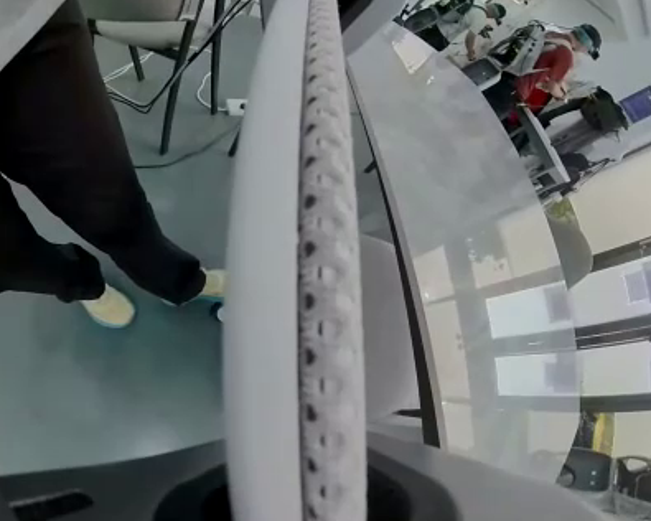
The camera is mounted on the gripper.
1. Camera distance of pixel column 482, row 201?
15.1 in.
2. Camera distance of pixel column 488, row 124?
24.7 in.
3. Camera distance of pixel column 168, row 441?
22.5 in.
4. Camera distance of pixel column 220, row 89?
45.2 in.
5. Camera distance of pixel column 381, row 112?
12.3 in.
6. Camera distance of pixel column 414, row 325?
9.8 in.
